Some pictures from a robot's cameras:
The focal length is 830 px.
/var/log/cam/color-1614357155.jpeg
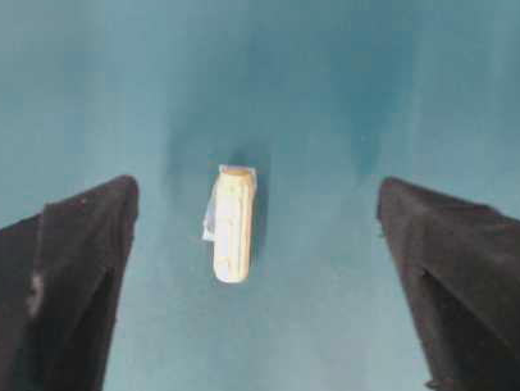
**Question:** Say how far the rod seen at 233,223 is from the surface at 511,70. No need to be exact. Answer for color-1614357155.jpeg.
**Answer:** 2 inches

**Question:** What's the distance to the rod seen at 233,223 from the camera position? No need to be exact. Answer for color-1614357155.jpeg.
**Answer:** 6 inches

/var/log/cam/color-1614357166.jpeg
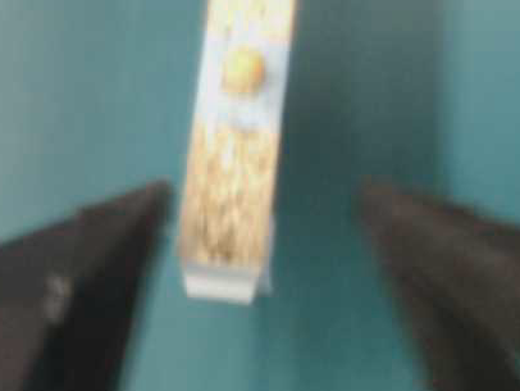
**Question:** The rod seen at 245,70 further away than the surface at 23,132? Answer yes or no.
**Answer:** no

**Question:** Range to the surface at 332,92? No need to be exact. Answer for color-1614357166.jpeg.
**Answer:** 8 inches

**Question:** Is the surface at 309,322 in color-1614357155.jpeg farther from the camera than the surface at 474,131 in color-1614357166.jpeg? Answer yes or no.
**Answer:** no

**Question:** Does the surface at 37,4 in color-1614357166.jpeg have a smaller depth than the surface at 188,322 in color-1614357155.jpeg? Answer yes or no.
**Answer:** no

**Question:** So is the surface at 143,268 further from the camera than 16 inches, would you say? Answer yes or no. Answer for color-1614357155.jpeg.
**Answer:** no

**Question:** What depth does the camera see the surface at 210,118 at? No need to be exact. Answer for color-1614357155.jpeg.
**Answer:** 6 inches

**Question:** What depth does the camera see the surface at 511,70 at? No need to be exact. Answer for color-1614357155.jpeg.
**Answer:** 6 inches

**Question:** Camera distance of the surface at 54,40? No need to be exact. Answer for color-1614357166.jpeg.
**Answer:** 8 inches

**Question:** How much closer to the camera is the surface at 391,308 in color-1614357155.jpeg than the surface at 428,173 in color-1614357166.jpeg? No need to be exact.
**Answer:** 1 inch

